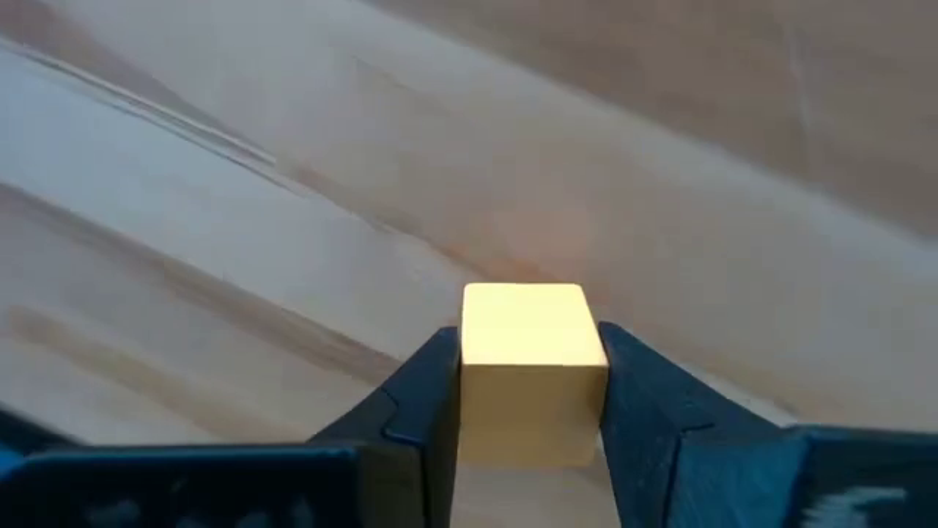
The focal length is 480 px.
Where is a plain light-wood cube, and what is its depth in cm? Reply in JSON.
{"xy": [531, 360], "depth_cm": 9.1}
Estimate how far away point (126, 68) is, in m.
0.127
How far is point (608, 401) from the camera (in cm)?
8.6
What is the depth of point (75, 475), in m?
0.036
